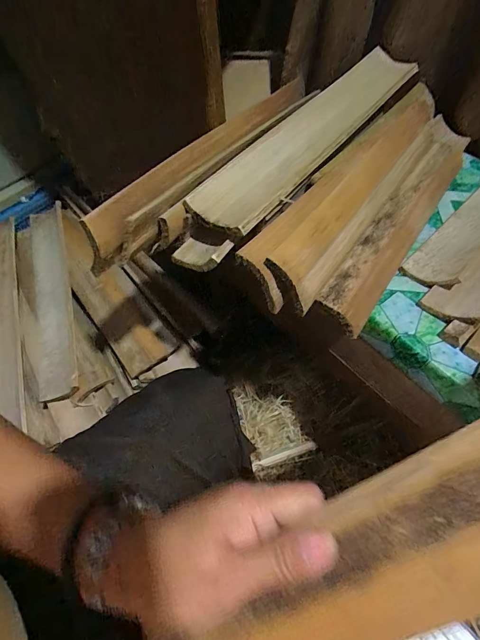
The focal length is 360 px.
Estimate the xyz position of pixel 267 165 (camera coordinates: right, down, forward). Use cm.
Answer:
(3.1, -17.0, 40.1)

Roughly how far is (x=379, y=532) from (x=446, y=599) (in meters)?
0.036

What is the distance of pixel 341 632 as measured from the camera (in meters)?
0.183

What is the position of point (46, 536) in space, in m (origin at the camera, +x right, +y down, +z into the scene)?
(-0.120, 0.134, 0.225)

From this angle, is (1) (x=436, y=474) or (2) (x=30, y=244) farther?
(2) (x=30, y=244)

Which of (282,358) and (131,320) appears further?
(282,358)

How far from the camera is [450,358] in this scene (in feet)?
1.176

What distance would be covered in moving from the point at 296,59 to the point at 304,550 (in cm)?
60.9

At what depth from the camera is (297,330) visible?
712mm

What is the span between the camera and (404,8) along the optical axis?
0.579 m

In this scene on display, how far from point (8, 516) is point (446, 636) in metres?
0.368

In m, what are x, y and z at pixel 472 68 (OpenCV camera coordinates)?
(0.376, -0.408, 0.590)

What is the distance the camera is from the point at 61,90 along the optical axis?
1.652 ft

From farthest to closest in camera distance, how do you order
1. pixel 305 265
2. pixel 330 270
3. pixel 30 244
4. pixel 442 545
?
1. pixel 30 244
2. pixel 330 270
3. pixel 305 265
4. pixel 442 545

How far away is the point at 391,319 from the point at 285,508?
0.249m

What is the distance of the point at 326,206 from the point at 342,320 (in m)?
0.114

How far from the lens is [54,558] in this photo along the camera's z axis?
22.8 centimetres

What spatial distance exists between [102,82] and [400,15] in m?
0.485

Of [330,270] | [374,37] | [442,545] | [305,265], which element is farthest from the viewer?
[374,37]

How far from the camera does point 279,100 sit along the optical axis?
0.490 m

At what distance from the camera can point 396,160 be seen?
1.469 feet

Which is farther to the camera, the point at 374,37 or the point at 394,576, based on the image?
the point at 374,37

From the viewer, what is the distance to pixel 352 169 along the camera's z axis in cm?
41.1
